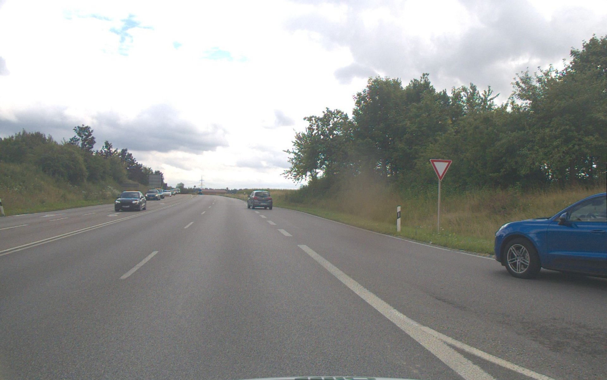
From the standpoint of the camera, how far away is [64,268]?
1032cm

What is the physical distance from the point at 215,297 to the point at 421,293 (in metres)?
3.11

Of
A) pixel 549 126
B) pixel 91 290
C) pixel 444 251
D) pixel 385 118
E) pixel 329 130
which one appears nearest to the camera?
pixel 91 290

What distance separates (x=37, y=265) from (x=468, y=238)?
1318 centimetres

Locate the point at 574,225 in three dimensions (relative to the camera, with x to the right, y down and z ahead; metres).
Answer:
(4.57, 0.63, 8.76)

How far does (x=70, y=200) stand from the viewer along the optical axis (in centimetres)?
5212

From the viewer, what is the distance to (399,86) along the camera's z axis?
1697 inches

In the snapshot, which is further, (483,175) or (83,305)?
(483,175)

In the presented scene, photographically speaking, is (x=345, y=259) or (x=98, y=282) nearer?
(x=98, y=282)

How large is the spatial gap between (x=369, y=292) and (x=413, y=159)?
3195 cm

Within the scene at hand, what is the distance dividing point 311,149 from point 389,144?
13434mm

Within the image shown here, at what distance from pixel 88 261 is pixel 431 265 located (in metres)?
7.43

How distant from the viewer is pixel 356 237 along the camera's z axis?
17354mm

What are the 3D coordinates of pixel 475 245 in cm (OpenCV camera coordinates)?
(484, 161, 1481)

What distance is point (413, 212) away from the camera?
30.6 m

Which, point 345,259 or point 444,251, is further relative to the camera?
point 444,251

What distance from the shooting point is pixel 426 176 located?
34478 millimetres

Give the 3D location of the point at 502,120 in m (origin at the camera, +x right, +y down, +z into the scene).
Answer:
(10.14, -3.30, 26.64)

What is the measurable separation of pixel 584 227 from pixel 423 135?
3108 centimetres

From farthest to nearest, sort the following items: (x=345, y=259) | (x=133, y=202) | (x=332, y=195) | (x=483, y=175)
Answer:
(x=332, y=195)
(x=133, y=202)
(x=483, y=175)
(x=345, y=259)

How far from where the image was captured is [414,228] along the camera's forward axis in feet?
71.5

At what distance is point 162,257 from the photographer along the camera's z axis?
463 inches

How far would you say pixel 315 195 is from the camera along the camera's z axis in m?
54.4
